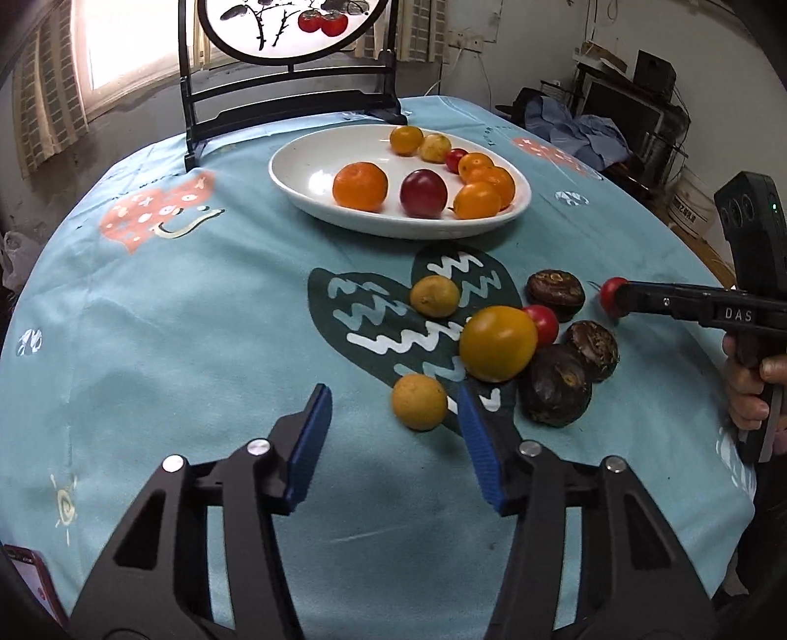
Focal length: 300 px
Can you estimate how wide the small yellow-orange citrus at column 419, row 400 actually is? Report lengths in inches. 1.1 inches
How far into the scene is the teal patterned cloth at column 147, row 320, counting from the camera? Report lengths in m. 0.158 metres
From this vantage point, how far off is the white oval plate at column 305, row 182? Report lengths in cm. 27.3 centimetres
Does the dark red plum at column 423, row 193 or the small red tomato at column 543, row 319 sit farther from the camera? the dark red plum
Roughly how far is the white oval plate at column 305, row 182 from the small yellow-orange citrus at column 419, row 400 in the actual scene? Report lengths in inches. 9.5 inches
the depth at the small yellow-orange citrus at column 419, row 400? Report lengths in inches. 5.0 inches
